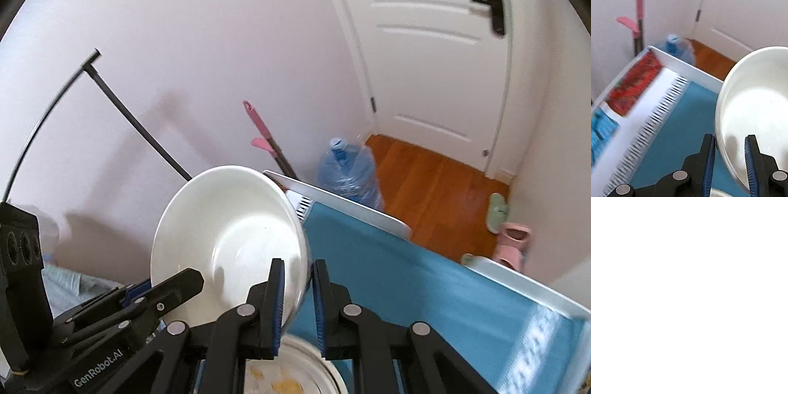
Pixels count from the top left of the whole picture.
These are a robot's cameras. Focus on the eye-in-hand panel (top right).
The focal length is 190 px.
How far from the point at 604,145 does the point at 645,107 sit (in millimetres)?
108

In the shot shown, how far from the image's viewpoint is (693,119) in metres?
0.362

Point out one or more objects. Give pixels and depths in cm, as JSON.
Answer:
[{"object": "white bowl", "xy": [778, 113], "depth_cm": 15.0}, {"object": "blue mat", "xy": [681, 125], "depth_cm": 35.0}]

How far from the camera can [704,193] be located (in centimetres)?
7.4

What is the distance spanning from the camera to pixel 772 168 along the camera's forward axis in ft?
0.270

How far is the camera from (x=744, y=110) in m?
0.148

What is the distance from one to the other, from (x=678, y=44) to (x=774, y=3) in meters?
0.678

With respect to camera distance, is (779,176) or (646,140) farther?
(646,140)

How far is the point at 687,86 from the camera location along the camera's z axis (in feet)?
1.310

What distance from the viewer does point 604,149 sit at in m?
0.300

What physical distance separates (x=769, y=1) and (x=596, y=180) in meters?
1.264

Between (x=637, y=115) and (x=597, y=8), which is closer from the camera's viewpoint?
(x=637, y=115)

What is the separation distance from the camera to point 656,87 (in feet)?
1.265

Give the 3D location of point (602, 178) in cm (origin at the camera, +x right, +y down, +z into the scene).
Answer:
(-15.2, 12.9, 27.0)

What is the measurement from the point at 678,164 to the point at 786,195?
0.265 metres

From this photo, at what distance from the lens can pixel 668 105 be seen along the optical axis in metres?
0.368

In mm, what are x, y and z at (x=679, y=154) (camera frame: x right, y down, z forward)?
(-20, 97, 318)

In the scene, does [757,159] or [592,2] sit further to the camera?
[592,2]
